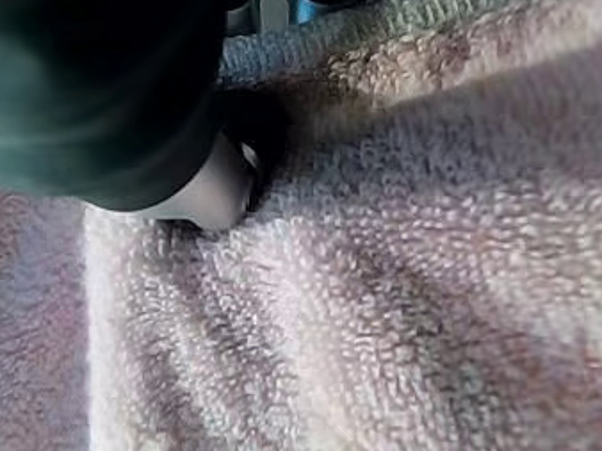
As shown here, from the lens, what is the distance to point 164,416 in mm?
92

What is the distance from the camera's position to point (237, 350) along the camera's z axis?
0.089 m

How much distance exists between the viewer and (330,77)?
0.088 metres

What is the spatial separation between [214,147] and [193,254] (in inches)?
0.88

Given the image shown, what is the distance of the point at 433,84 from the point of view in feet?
0.283

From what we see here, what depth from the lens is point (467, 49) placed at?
0.286 ft

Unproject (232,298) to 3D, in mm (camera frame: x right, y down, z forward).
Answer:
(-11, 12, 90)

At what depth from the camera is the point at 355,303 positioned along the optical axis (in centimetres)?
8.1

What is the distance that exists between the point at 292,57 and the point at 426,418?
5.8 centimetres

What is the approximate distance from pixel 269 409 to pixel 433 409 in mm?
25

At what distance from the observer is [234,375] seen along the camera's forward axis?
0.089 meters

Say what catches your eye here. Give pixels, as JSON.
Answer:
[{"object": "hem", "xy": [439, 6]}]

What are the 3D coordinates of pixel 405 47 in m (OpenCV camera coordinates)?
(0.016, -0.027, 0.087)

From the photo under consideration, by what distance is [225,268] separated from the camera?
9.0 cm

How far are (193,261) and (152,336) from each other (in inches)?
0.57
